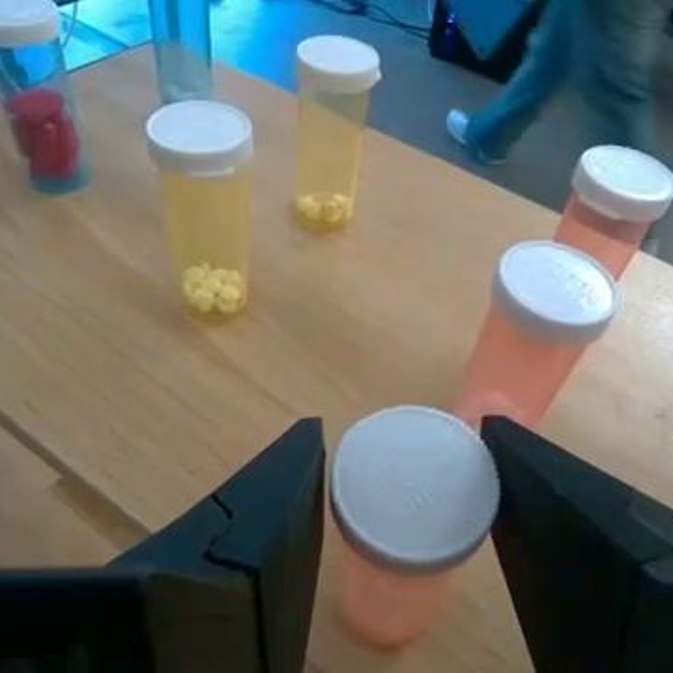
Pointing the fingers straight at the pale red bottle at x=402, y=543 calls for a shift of 0.4 cm left and 0.2 cm down.
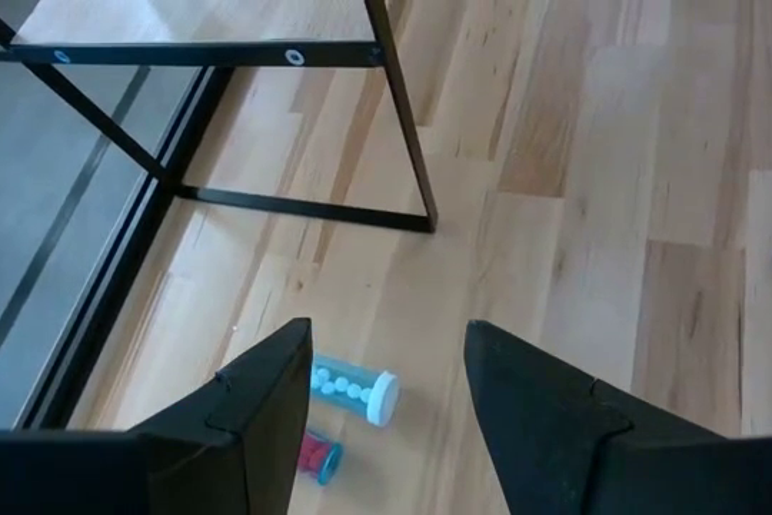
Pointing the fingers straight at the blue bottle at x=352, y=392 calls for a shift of 1.2 cm left and 8.6 cm down.
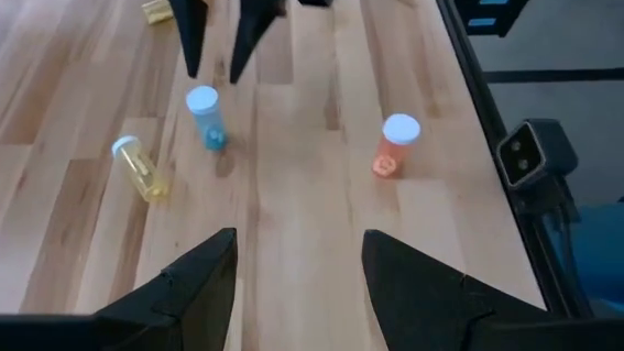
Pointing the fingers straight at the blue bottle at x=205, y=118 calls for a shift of 6.9 cm left and 0.5 cm up.
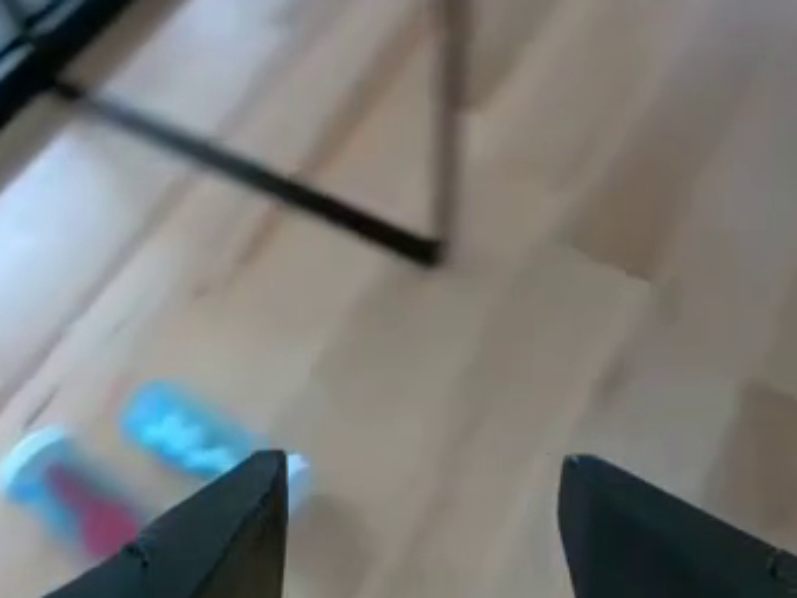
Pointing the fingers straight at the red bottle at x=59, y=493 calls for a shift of 11.2 cm left and 7.1 cm down.
